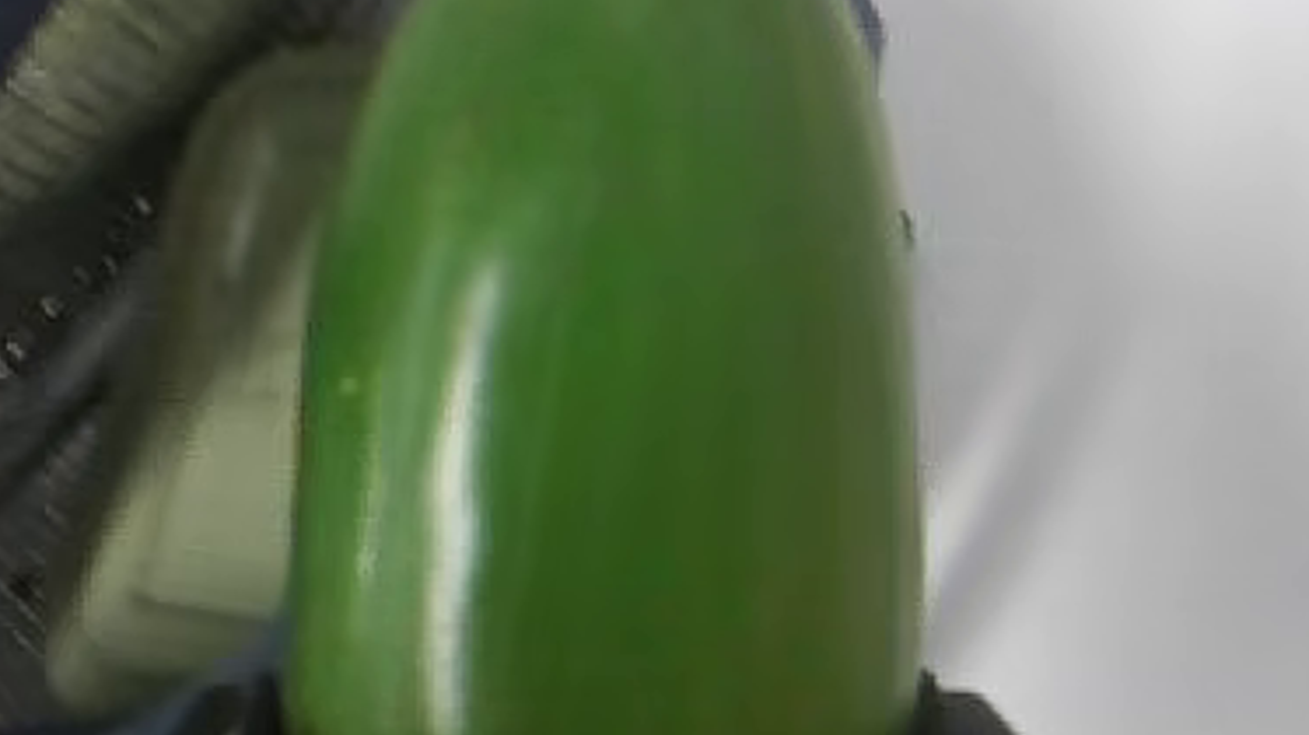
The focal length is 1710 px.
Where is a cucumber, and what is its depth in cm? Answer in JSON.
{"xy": [610, 586], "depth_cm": 9.8}
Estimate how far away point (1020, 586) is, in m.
0.33
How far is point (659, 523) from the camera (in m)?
0.10
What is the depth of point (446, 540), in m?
0.10
